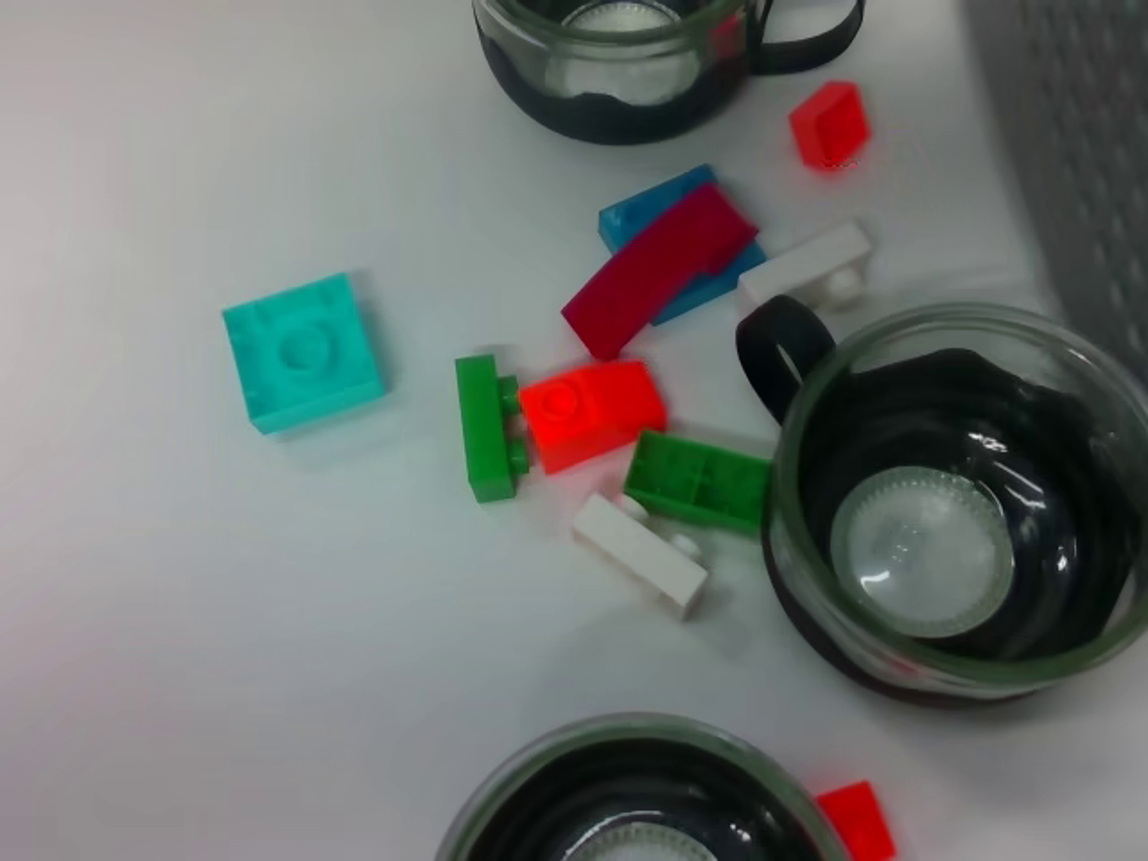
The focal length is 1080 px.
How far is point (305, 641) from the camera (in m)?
0.247
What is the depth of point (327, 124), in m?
0.296
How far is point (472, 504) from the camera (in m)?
0.256
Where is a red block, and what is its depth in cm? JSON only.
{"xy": [592, 415], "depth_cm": 24.6}
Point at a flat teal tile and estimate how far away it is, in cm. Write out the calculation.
Position in the image: (305, 350)
Edge pixels: (238, 376), (370, 335)
Size in the image = √((370 − 238)² + (376 − 335)²) = 138 px
Physical size ≈ 3.2 cm
Distance from the camera = focal length × physical size / size in the image = 1080 × 3.2 / 138 = 25.0 cm
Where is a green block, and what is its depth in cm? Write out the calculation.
Position in the image: (702, 483)
Edge pixels: (688, 522), (707, 443)
Size in the image = √((707 − 688)² + (522 − 443)²) = 81 px
Physical size ≈ 1.8 cm
Distance from the camera = focal length × physical size / size in the image = 1080 × 1.8 / 81 = 24.0 cm
